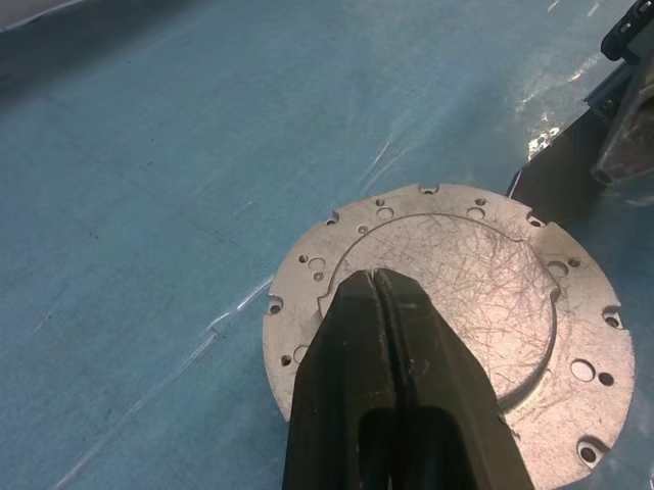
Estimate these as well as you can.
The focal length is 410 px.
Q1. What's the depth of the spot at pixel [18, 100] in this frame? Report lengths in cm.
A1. Roughly 29.2 centimeters from the viewpoint.

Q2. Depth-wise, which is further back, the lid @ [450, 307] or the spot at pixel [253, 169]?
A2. The spot at pixel [253, 169] is deeper.

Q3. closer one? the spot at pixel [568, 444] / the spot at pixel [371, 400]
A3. Looks like the spot at pixel [371, 400].

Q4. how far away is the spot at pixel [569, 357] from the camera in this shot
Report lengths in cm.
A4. About 9.7 centimeters.

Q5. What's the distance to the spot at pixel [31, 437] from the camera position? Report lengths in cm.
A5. The spot at pixel [31, 437] sits about 14.0 centimeters away.

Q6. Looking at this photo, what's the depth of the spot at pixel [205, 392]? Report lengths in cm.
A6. That's 14.0 centimeters.

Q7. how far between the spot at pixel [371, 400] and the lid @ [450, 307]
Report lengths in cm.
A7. Somewhere around 5.3 centimeters.

